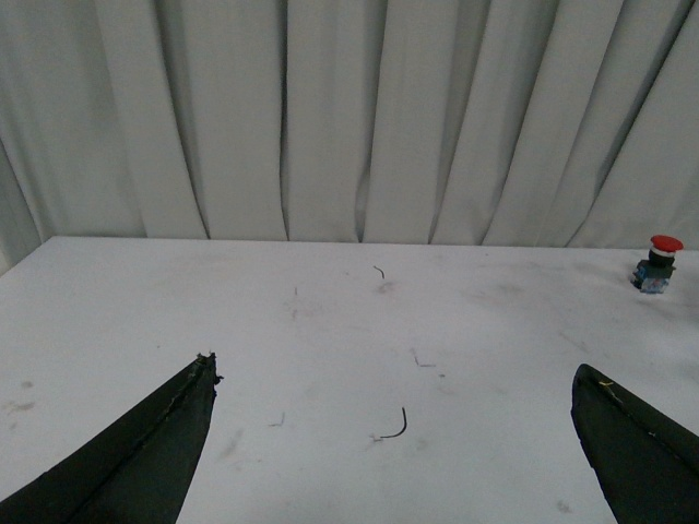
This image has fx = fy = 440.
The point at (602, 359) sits 488 millimetres from the camera.
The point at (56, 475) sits 63 millimetres from the camera.
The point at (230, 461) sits 360 millimetres from the camera.
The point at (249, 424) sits 393 millimetres from the camera.
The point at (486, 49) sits 525 millimetres from the camera.
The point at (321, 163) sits 604 millimetres from the camera.
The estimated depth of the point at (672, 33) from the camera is 520 millimetres.
